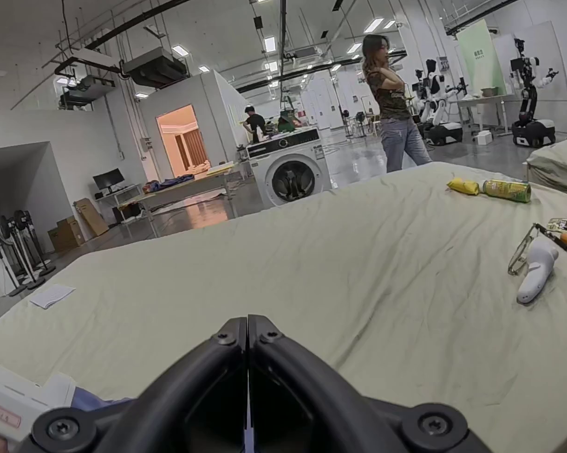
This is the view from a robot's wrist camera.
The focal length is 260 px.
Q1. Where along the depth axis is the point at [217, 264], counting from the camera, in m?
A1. About 0.755 metres from the camera.

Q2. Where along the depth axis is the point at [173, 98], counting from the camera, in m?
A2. About 6.159 metres from the camera.

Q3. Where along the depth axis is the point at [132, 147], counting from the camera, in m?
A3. About 5.851 metres from the camera.

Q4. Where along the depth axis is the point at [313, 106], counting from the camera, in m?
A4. About 7.418 metres from the camera.

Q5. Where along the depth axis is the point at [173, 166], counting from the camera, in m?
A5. About 6.867 metres from the camera.

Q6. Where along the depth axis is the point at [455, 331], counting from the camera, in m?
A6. About 0.320 metres from the camera.

